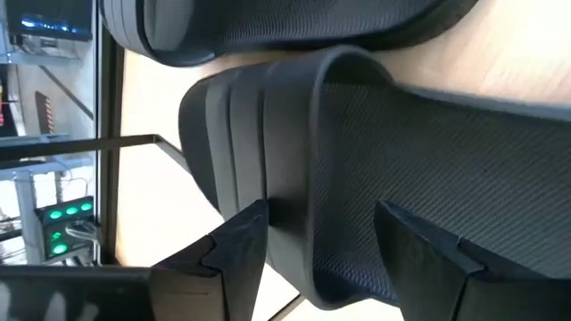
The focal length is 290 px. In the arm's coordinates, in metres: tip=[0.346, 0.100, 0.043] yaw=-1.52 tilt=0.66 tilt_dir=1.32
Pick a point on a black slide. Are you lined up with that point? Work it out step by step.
Black slide: at (181, 31)
Going straight down, the gripper lands at: (314, 213)
Error right in the image: about -0.103 m
Error up in the image: about 0.085 m
Image right, in the arm's axes = (cos(yaw), sin(yaw)) = (cos(-1.52), sin(-1.52)) = (0.051, -0.999)
Image up, in the arm's axes = (-sin(yaw), cos(yaw)) = (0.999, 0.051)
Move = error right * image right + error up * image up = -0.103 * (0.051, -0.999) + 0.085 * (0.999, 0.051) = (0.080, 0.107) m
New position = tip + move = (0.346, 0.100) + (0.080, 0.107) = (0.426, 0.207) m
Distance to move = sqrt(0.080^2 + 0.107^2) = 0.134 m
Lined up (within 0.02 m)? 0.134 >= 0.02, so no
